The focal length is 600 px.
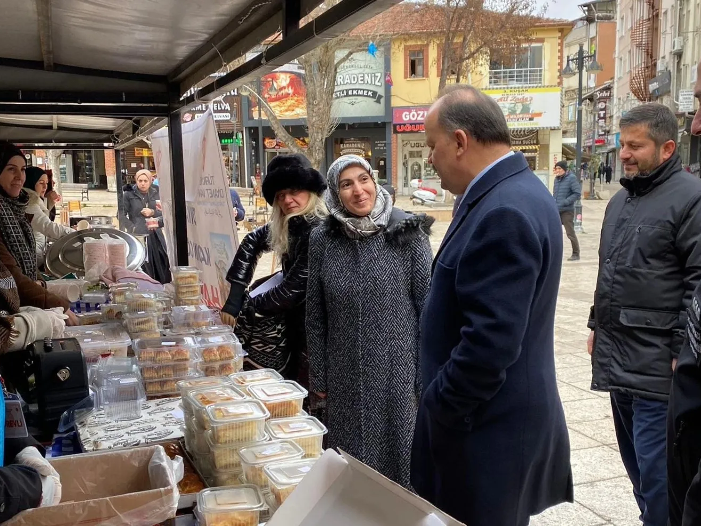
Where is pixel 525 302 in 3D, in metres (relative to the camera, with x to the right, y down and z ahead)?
(0.51, 0.12, 1.74)

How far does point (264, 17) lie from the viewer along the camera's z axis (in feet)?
9.22

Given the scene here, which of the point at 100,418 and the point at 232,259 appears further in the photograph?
the point at 232,259

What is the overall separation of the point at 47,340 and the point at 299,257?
50.4 inches

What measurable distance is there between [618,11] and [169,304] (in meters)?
53.2

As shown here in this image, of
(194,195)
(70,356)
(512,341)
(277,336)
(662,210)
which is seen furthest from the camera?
(194,195)

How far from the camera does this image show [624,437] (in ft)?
10.1

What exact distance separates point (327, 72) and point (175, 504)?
14.5 meters

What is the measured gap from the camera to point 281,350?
11.0 feet

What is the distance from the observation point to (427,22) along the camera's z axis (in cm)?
2230

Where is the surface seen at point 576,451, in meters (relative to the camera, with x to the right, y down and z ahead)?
(1.58, 1.32, 4.16)

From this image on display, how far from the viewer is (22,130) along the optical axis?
292 inches

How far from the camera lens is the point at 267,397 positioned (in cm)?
212

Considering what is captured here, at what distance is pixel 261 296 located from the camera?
3.28 metres

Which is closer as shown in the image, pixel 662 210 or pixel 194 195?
pixel 662 210

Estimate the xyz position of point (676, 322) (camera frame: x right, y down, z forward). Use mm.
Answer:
(1490, 274, 2715)

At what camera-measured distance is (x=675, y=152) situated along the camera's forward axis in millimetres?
2879

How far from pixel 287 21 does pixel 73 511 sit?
2001mm

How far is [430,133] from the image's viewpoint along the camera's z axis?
1979 millimetres

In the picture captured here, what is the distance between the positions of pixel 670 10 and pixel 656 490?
31543mm

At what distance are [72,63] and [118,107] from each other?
2.03 ft

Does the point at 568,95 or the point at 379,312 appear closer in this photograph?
the point at 379,312

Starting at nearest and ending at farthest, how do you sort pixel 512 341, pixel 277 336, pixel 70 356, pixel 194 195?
pixel 512 341 → pixel 70 356 → pixel 277 336 → pixel 194 195
